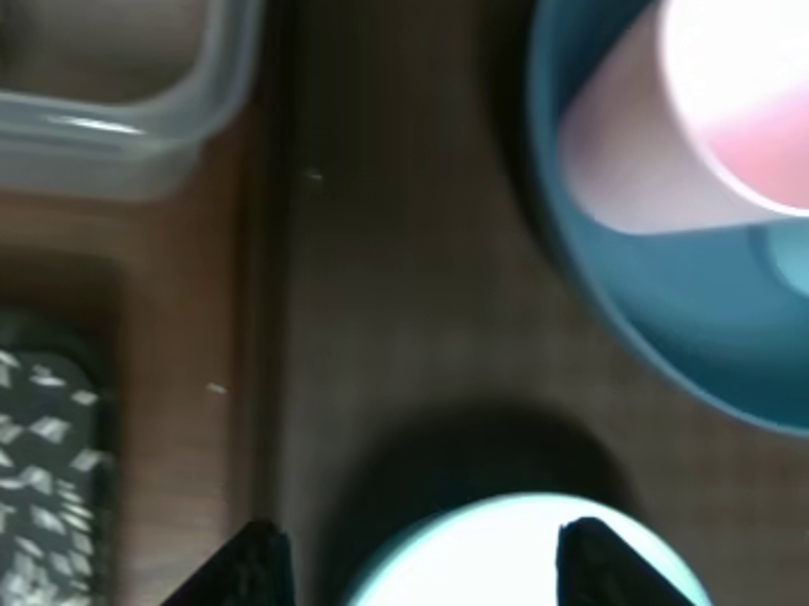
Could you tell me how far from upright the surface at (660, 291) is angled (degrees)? 86
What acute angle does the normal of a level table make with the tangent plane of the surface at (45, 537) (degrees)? 89
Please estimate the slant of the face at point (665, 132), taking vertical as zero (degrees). 8
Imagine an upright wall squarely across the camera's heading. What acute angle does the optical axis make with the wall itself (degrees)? 16
